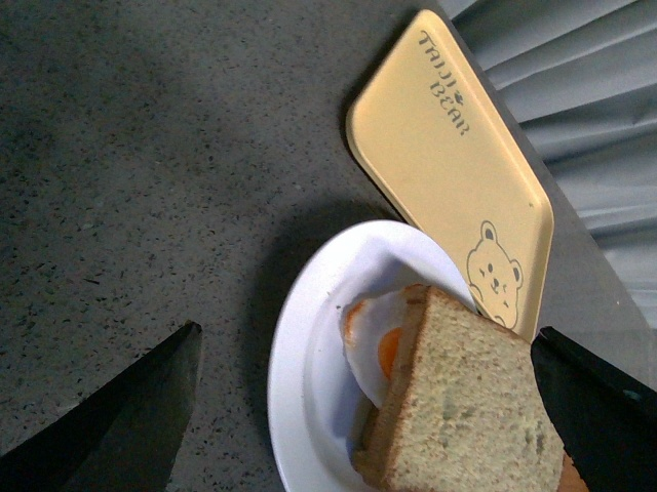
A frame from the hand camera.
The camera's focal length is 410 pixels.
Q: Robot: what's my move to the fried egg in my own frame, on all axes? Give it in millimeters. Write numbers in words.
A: Right: eighteen millimetres, down: one hundred nine millimetres and forward: one hundred sixteen millimetres
